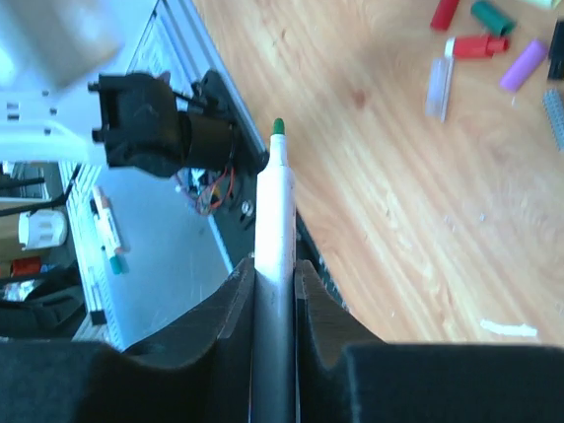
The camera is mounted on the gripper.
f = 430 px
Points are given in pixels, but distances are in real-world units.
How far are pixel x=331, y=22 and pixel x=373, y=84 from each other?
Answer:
82mm
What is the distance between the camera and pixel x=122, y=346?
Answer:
709mm
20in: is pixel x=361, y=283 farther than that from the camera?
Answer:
Nope
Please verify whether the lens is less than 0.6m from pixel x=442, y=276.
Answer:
Yep
